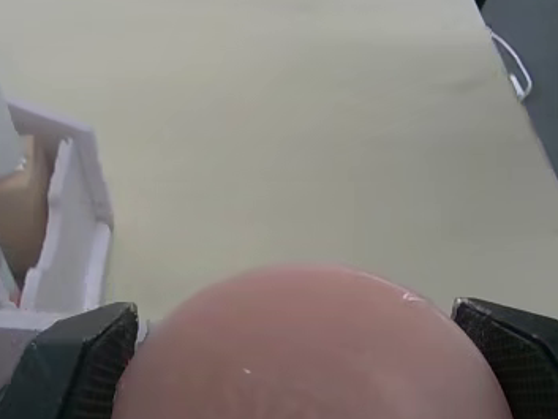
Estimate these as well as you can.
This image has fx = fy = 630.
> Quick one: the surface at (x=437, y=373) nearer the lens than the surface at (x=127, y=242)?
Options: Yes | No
Yes
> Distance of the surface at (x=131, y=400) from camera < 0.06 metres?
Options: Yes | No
No
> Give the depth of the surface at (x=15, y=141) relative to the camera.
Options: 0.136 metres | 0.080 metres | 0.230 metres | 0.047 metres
0.230 metres
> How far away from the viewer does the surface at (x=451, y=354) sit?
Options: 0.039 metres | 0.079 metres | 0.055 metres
0.079 metres
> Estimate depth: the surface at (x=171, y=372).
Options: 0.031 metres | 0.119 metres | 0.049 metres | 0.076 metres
0.076 metres
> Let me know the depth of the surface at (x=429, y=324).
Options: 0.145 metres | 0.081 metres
0.081 metres
